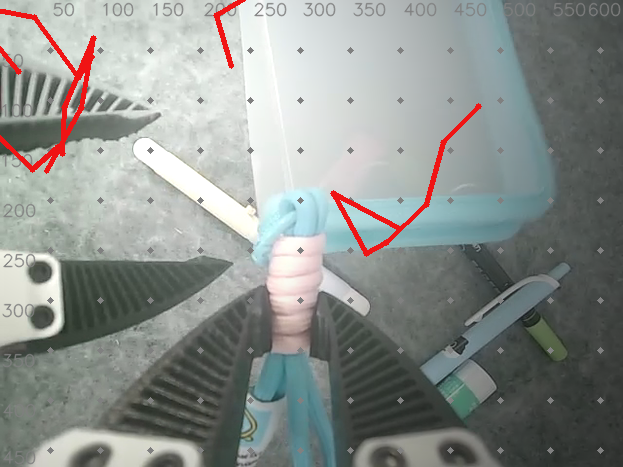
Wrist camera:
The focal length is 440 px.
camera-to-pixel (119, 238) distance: 22.5 centimetres
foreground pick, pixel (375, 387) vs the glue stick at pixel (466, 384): pixel (375, 387)
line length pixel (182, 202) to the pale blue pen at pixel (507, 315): 17.7 centimetres
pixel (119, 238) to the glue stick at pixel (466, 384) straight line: 19.2 centimetres
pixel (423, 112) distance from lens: 23.4 centimetres
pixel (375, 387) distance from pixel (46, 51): 23.8 centimetres
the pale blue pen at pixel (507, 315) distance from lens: 22.5 centimetres
